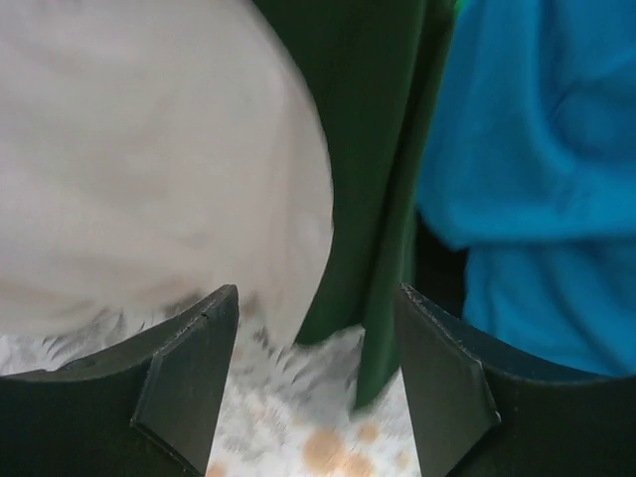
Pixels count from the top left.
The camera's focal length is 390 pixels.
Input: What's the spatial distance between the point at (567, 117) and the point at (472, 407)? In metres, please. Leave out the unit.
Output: 0.251
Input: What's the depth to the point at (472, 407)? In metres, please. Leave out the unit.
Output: 0.073
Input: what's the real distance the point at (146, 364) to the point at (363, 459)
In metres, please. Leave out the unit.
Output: 0.410
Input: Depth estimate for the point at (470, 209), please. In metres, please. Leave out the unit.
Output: 0.325
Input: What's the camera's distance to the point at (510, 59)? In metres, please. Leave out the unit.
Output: 0.243
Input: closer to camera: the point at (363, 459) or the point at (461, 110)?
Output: point at (461, 110)
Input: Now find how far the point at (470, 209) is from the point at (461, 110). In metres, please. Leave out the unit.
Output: 0.084
